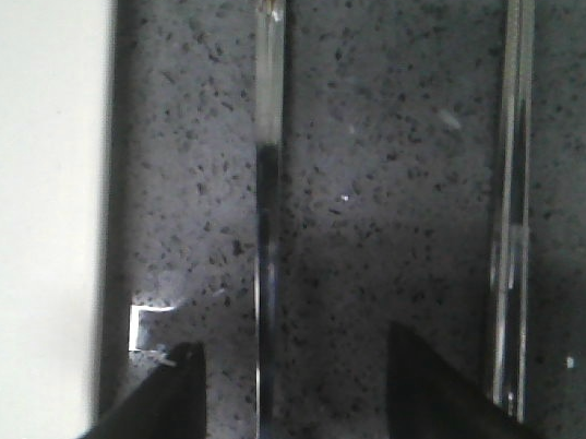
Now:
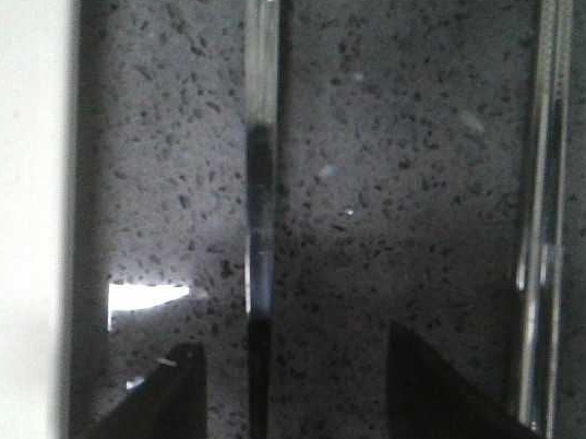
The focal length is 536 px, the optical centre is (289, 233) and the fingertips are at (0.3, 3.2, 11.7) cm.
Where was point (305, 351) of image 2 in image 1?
[306, 321]
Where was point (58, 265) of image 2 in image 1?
[93, 242]
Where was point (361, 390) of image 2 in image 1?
[355, 356]
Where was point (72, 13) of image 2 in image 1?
[109, 26]
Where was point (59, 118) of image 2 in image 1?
[97, 114]
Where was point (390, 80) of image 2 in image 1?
[379, 83]
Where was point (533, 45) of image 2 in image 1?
[500, 53]
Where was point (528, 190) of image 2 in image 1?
[499, 179]
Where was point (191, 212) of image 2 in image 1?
[207, 197]
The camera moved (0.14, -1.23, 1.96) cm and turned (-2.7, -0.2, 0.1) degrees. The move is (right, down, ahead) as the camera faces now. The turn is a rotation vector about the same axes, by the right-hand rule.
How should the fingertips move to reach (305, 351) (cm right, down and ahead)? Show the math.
Same point in image 1: (306, 321)
Lens distortion: small
Corrected for the turn = (306, 321) rotated by (2.7, 0.2, -0.1) degrees = (308, 295)
Disparity in y = 295 − 351 = -56 px
Pixels from centre = 295 − 233 = 62 px
Depth = (focal length × move down − pixels from centre × move ahead) ÷ disparity = (536 × (-1.23) − 62 × 1.96) ÷ (-56) = (-659.28 − 121.52) ÷ (-56) = -780.8 ÷ (-56) = 13.9 cm
Right of the camera = (x − centre x) × depth ÷ focal length = (305 − 289) × 13.9 ÷ 536 = 0.4 cm
Down from the camera = (y − centre y) × depth ÷ focal length = (351 − 233) × 13.9 ÷ 536 = 3.1 cm
Offset = (right, down, depth) − fingertips = (0.4, 3.1, 13.9) − (0.3, 3.2, 11.7) = (0.1, -0.1, 2.2) cm
Would closing now pinch that exact spot? no
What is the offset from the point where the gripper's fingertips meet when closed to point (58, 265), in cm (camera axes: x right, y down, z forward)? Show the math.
Same point in image 1: (93, 242)
Lens distortion: small
Corrected for the turn = (93, 242) rotated by (2.7, 0.2, -0.1) degrees = (95, 217)
Disparity in y = 217 − 265 = -48 px
Pixels from centre = 217 − 233 = -16 px
Depth = (focal length × move down − pixels from centre × move ahead) ÷ disparity = (536 × (-1.23) − (-16) × 1.96) ÷ (-48) = (-659.28 − (-31.36)) ÷ (-48) = -627.92 ÷ (-48) = 13.1 cm
Right of the camera = (x − centre x) × depth ÷ focal length = (58 − 289) × 13.1 ÷ 536 = -5.6 cm
Down from the camera = (y − centre y) × depth ÷ focal length = (265 − 233) × 13.1 ÷ 536 = 0.8 cm
Offset = (right, down, depth) − fingertips = (-5.6, 0.8, 13.1) − (0.3, 3.2, 11.7) = (-5.9, -2.4, 1.4) cm
Would closing now pinch that exact spot? no
